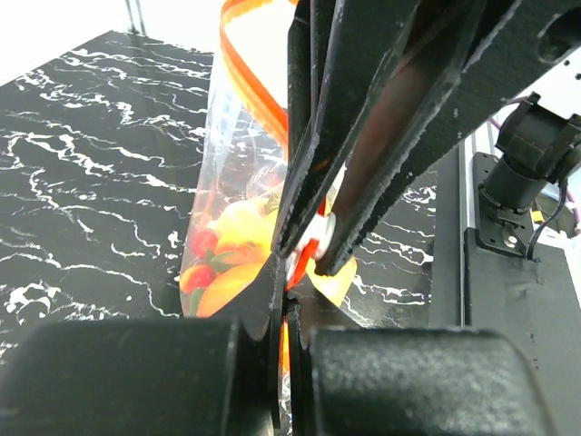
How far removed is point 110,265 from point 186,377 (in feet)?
1.252

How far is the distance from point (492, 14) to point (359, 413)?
2.95 inches

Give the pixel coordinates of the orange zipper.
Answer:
(247, 84)

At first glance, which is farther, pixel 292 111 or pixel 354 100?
pixel 292 111

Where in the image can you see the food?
[222, 263]

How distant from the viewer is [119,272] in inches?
14.25

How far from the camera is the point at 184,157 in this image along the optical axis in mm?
492

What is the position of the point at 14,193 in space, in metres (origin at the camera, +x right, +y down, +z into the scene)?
(-0.332, -0.033, 0.419)

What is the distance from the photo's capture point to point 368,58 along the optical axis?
0.230ft

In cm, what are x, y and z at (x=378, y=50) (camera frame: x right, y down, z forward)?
(1.7, -3.3, 6.9)

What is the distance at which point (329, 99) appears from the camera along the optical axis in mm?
76

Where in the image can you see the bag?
(238, 145)

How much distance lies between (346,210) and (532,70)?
5.1 centimetres

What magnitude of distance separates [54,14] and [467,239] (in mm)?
777

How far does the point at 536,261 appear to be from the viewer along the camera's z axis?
420 mm

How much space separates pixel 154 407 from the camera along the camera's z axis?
2.9 cm

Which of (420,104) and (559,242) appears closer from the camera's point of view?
(420,104)

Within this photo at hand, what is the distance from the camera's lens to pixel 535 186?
0.431m

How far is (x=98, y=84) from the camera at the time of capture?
1.972 ft

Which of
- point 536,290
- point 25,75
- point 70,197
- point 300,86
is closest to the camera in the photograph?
point 300,86
